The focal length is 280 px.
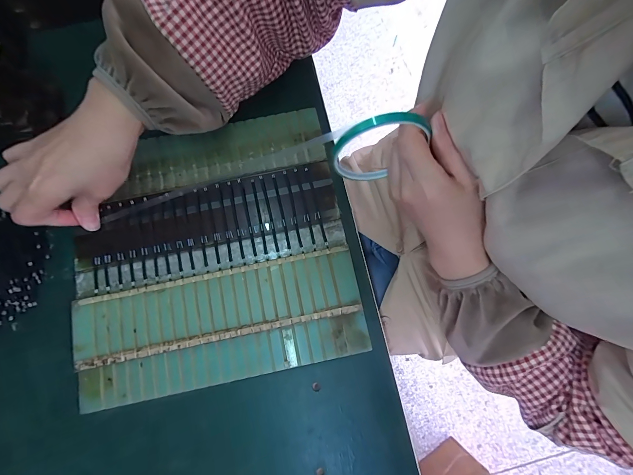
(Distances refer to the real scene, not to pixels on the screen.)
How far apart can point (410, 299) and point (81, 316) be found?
0.380 metres

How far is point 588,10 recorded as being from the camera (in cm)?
12.8

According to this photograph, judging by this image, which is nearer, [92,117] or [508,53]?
[508,53]

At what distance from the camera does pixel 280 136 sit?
305mm

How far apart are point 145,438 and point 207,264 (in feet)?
0.524

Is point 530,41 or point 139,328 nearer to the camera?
point 530,41

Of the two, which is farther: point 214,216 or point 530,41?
point 214,216

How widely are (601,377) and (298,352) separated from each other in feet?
0.785

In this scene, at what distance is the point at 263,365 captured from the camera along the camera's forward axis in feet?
0.849

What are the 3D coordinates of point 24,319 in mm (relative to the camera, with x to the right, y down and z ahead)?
(-280, 79, 268)

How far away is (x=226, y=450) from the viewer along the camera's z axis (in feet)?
0.809

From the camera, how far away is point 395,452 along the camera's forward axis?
9.85 inches

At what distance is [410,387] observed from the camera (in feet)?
3.100

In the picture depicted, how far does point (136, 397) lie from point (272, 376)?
0.407ft

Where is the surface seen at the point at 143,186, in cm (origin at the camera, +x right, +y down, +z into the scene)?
(-18.1, -5.4, 29.2)

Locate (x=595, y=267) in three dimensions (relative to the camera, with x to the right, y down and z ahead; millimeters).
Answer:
(163, 17, 163)

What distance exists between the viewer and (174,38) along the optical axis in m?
0.210

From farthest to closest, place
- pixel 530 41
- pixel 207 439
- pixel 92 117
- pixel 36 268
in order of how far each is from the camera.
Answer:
pixel 36 268
pixel 207 439
pixel 92 117
pixel 530 41

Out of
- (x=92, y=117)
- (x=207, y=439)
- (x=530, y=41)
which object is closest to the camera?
(x=530, y=41)

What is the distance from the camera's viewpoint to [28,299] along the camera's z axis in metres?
0.268

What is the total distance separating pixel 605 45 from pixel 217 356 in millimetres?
329

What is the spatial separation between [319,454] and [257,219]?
0.224 metres

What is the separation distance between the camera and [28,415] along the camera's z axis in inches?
9.80
